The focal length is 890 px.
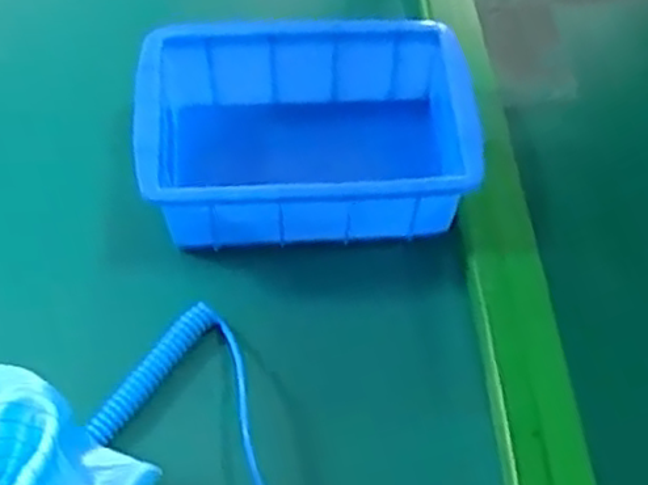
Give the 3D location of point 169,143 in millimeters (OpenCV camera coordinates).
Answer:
(-79, -51, 459)

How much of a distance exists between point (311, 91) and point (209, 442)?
175mm

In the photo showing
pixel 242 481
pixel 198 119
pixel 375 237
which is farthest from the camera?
pixel 198 119

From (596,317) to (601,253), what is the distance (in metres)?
0.038

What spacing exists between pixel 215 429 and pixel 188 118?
6.29 inches

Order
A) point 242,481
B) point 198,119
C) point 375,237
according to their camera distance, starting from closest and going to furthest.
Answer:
point 242,481 < point 375,237 < point 198,119

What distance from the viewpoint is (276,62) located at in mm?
418

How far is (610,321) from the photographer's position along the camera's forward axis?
0.473 metres

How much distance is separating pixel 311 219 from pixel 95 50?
498mm

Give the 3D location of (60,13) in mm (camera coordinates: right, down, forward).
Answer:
(-221, -192, 755)

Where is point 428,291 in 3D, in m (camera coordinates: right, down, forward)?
(0.049, 0.023, 0.412)

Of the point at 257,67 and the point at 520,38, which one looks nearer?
the point at 257,67

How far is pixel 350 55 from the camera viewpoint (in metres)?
0.419

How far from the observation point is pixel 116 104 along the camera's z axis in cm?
86.9

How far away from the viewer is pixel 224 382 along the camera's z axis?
37.9 centimetres

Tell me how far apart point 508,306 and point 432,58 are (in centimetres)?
13.0

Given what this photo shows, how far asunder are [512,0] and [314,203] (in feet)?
0.628

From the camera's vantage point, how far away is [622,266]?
46.2 centimetres

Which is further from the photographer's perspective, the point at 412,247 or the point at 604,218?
the point at 604,218

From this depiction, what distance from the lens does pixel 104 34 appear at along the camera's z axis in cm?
78.9

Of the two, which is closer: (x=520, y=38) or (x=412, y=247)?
(x=412, y=247)

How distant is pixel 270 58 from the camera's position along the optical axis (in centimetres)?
41.6

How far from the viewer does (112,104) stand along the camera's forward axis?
87.7 centimetres
